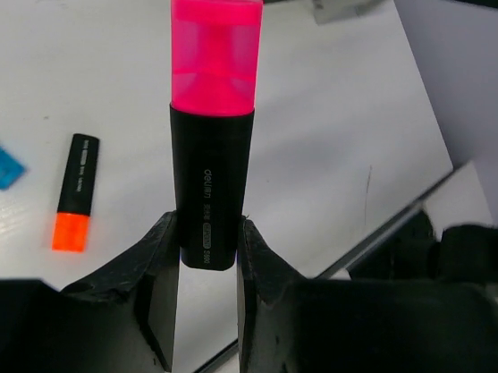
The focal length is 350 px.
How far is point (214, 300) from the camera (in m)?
0.368
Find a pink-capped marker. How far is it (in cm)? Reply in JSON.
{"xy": [216, 28], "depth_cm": 9.6}
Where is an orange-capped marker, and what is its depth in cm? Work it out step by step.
Pixel: (75, 202)
Edges: (68, 251), (85, 135)
Apparent span = sqrt((85 - 68)^2 + (251 - 135)^2) = 117 px
True span: about 10.3 cm
Distance from the camera = focal length * true span / apparent span = 350 * 10.3 / 117 = 30.8 cm
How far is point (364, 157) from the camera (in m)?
0.514
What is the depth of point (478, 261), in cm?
38.6
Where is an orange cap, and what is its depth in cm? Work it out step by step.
Pixel: (71, 226)
Edges: (68, 251), (73, 213)
Apparent span = sqrt((73 - 68)^2 + (251 - 213)^2) = 38 px
True span: about 3.1 cm
Distance from the camera = focal length * true span / apparent span = 350 * 3.1 / 38 = 28.6 cm
